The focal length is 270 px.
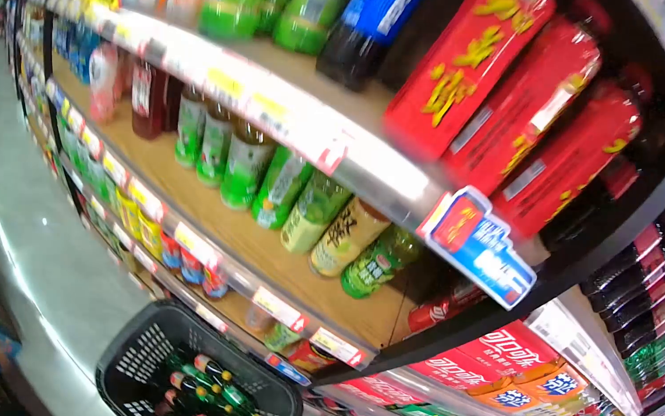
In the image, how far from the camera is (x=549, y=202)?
19.3 cm

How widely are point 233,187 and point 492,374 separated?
1.806 ft

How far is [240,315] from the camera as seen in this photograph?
62.3 centimetres

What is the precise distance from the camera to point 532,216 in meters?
0.208

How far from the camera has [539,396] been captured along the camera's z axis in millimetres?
333

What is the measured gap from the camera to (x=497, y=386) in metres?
0.372

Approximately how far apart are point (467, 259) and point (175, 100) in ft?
1.837

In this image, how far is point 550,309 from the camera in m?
0.216

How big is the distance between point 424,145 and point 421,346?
0.309 metres

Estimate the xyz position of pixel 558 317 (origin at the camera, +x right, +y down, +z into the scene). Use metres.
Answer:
(0.264, 0.123, 0.217)

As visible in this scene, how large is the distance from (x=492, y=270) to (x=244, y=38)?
0.339 meters

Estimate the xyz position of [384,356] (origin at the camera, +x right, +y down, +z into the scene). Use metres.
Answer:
(0.088, 0.248, 0.407)

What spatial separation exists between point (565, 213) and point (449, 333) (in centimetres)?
23.6

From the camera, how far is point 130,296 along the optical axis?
1.034 metres

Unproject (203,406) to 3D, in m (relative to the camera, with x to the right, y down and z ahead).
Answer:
(-0.439, 0.661, 0.664)

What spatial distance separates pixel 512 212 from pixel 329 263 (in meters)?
0.287

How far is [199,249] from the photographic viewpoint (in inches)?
16.12

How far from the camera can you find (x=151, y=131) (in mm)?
459
